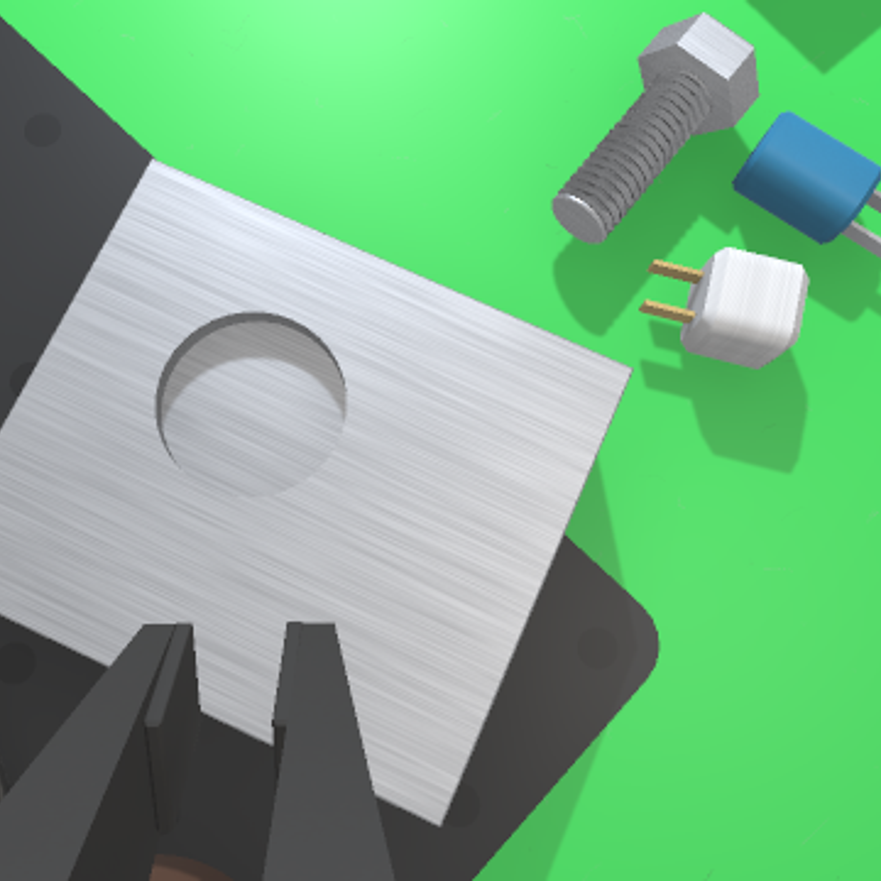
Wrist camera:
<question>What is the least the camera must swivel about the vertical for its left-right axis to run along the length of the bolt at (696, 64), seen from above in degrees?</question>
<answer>51</answer>
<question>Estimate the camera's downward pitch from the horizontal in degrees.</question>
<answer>77</answer>
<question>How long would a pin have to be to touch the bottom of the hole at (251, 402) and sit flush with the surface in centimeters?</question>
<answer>0.8</answer>
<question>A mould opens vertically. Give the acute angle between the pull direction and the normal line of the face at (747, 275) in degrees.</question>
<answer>1</answer>
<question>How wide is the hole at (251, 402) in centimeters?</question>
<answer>4.6</answer>
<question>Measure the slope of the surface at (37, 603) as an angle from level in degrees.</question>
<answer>0</answer>
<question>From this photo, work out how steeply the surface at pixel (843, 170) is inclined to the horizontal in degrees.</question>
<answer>1</answer>
